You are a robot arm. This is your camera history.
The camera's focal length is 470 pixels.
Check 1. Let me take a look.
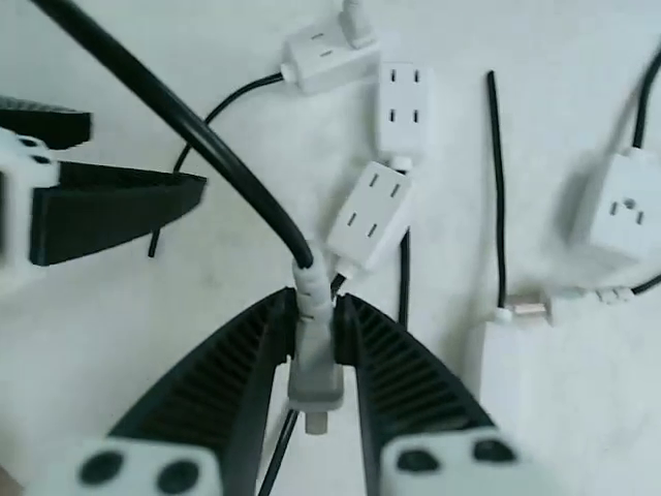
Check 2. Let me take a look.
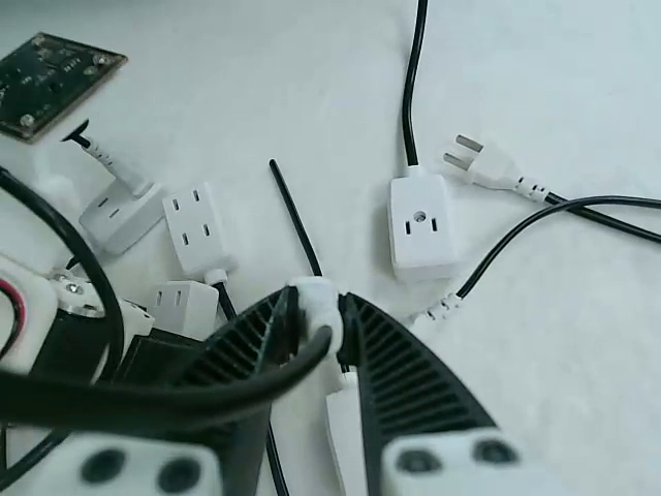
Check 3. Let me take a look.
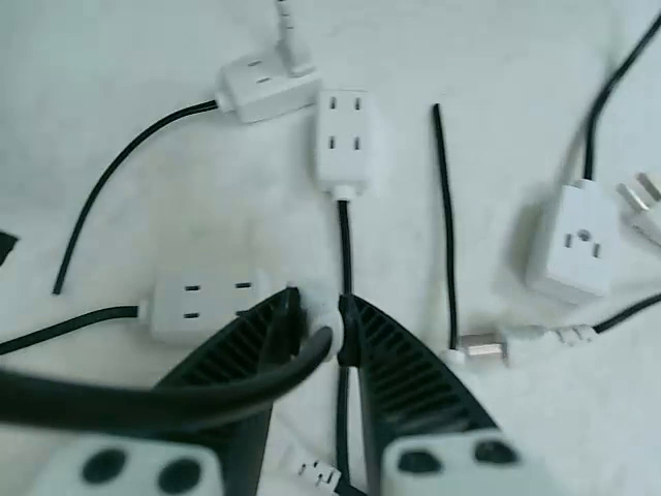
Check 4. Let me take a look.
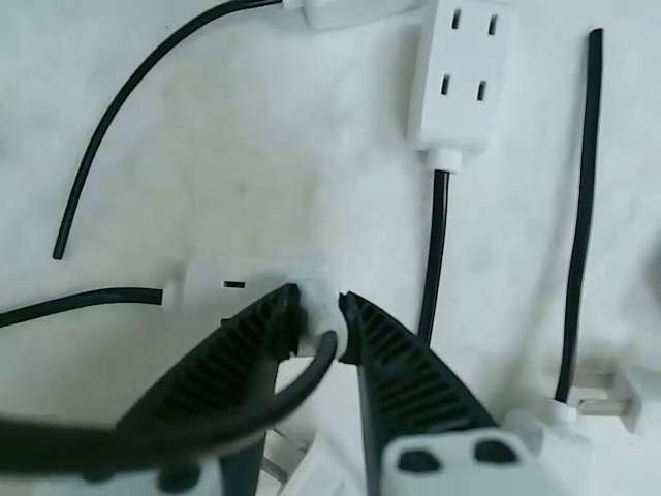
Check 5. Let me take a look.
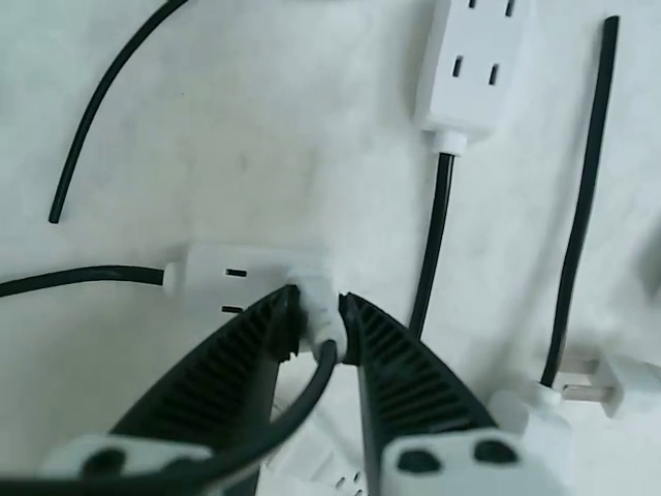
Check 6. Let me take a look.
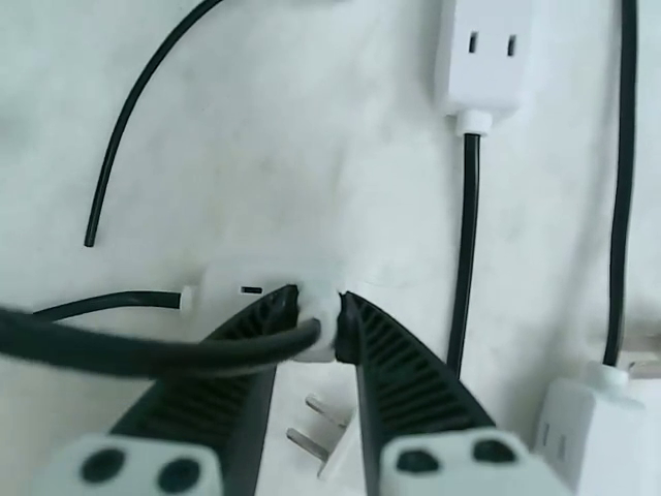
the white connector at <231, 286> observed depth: 14.4cm.
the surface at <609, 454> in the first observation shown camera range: 21.0cm.
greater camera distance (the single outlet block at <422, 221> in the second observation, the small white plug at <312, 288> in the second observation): The single outlet block.
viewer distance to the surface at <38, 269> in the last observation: 17.4cm.
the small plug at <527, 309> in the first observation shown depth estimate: 22.1cm.
